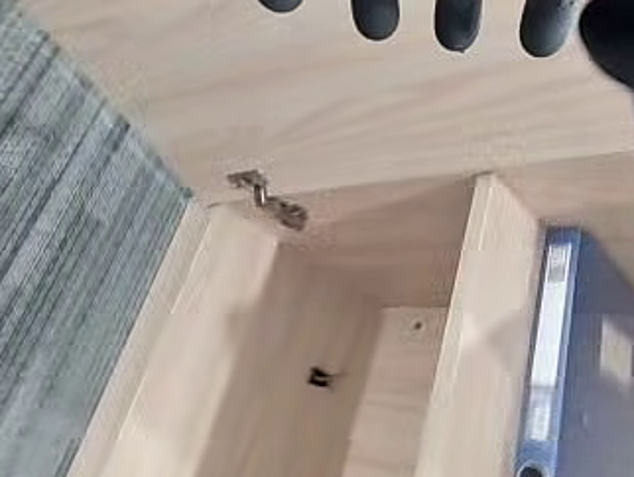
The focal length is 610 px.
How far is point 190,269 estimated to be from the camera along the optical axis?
0.734 meters

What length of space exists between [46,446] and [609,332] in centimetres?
57.1

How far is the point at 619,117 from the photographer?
1.271 ft

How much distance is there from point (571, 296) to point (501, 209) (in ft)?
0.324

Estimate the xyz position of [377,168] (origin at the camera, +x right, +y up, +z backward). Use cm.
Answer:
(5.6, 6.5, -56.9)

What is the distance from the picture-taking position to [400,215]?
0.622 m

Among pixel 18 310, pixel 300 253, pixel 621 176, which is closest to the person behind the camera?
pixel 621 176

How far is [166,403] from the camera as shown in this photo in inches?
28.05

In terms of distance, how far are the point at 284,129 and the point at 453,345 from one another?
270mm

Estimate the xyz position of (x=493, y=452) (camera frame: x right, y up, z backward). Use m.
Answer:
(0.128, -0.154, -0.444)

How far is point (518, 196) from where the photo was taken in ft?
1.653

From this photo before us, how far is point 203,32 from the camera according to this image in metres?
0.547

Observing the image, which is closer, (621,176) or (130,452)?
(621,176)

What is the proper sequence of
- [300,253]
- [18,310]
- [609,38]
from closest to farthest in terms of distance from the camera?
1. [609,38]
2. [18,310]
3. [300,253]

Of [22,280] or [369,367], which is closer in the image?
[22,280]

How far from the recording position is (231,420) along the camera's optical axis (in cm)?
75.9

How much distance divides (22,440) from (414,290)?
449 mm

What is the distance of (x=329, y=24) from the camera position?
0.462 m

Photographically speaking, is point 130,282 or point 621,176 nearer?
point 621,176

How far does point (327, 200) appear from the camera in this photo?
658 millimetres

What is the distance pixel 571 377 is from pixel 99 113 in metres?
0.578

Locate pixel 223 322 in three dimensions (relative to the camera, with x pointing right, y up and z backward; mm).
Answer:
(-105, -96, -759)

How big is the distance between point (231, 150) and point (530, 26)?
1.774 ft
